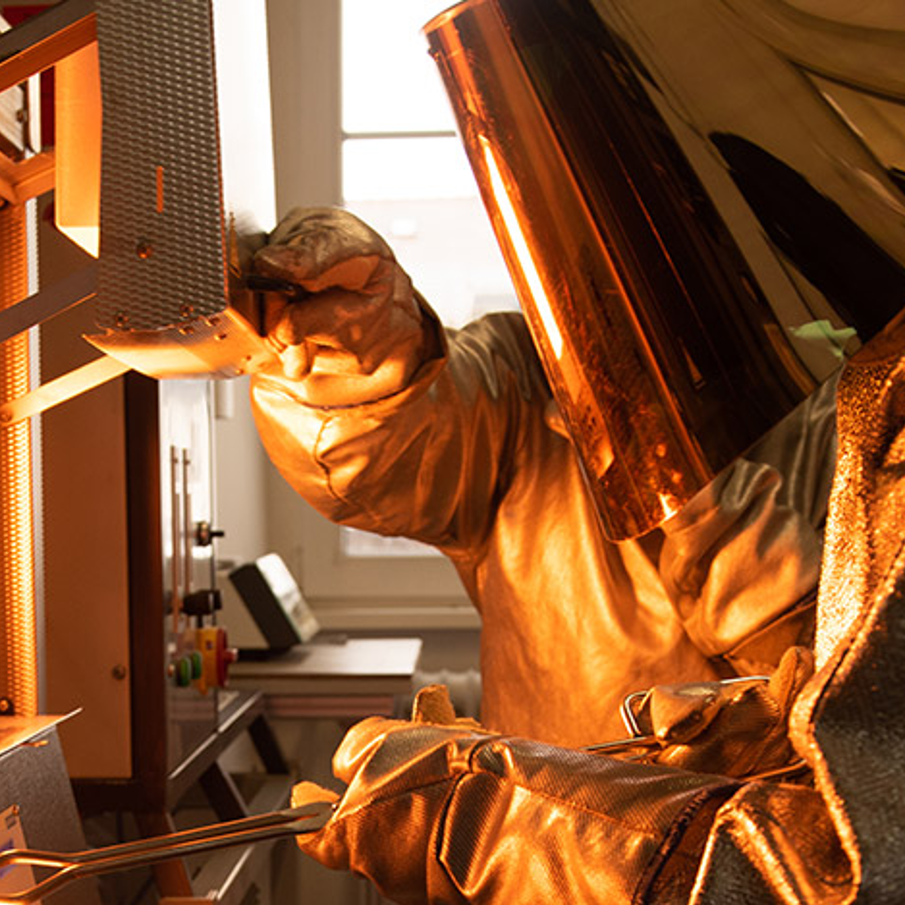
Operator: The gold protective glove at (x=508, y=834) — depth? Use m. Return JSON.
Robot: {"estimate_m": 1.30}
Operator: Measure the metal tongs at (x=126, y=853) to the gold protective glove at (x=508, y=834), straight line. Use m. Return JSON.
Robot: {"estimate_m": 0.31}
